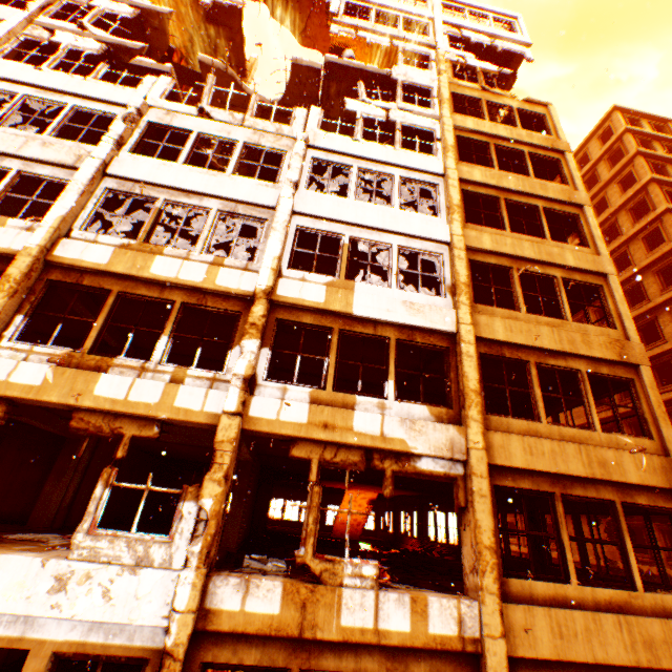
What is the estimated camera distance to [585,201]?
1172 cm

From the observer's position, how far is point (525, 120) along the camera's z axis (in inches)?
598

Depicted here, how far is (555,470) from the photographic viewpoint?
7.09 m

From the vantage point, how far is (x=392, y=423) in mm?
6992

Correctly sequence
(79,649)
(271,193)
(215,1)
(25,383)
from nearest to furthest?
(79,649), (25,383), (271,193), (215,1)

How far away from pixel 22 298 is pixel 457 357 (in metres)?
9.62

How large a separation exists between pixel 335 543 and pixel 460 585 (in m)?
10.3

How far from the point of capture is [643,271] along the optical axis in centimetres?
2348

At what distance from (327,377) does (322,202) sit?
17.2 ft

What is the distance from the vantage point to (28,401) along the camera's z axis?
6.29 metres

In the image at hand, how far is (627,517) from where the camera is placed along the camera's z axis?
21.8 m

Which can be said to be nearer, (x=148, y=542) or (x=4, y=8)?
(x=148, y=542)

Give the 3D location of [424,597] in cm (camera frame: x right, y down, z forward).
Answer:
(151, 445, 570)

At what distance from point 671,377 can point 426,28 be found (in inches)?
1083

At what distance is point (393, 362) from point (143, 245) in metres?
6.64

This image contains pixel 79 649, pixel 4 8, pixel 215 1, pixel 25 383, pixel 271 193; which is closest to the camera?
pixel 79 649

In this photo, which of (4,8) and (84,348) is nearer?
(84,348)

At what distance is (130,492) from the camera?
1362 cm

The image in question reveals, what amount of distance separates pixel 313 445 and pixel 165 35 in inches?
685

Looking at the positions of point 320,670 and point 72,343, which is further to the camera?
point 72,343

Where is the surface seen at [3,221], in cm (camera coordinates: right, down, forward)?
(-776, -268, 784)

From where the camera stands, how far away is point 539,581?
621 cm

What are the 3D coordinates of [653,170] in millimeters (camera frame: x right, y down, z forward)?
(24829, -12928, 26266)
